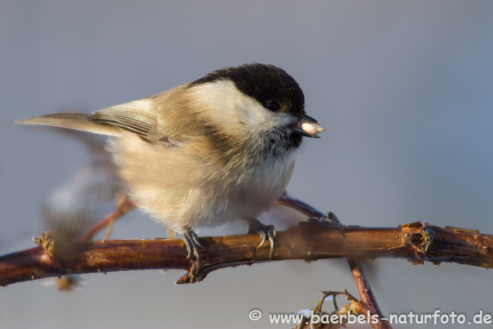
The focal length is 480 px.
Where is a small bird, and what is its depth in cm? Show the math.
Location: (206, 146)
Opposite edges: (17, 122), (317, 137)
Size in the image = √((317 - 17)² + (137 - 122)²) = 300 px
Physical size ≈ 10.2 cm
Depth = focal length · physical size / size in the image = 480 · 10.2 / 300 = 16.3 cm
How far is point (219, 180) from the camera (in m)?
0.154
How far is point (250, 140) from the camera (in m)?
0.158
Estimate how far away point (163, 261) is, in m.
0.138
